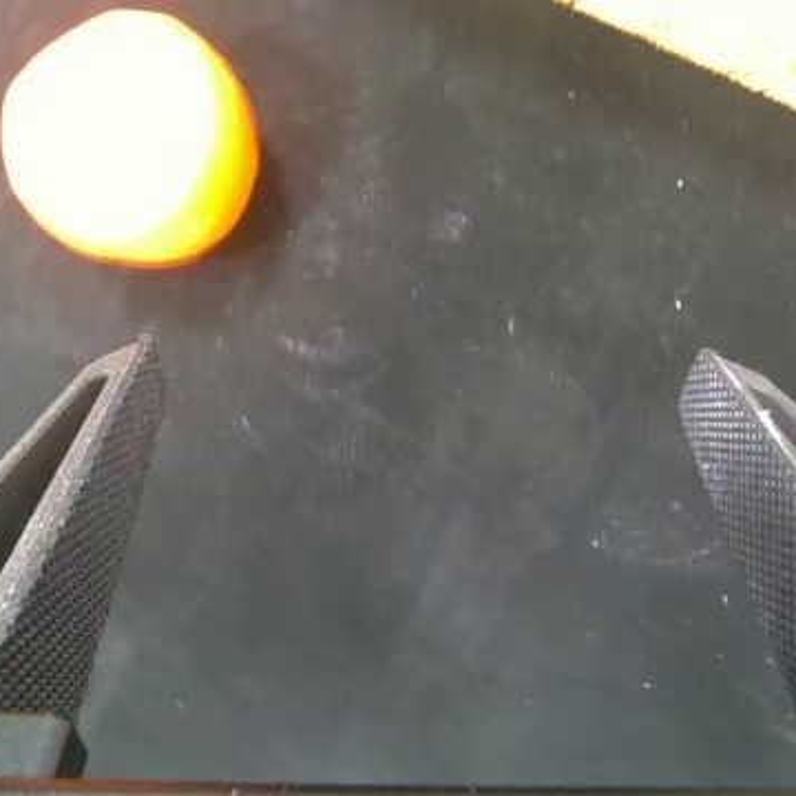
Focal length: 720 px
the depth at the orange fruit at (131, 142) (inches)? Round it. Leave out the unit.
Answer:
8
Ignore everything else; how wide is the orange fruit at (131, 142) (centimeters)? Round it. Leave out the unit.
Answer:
7
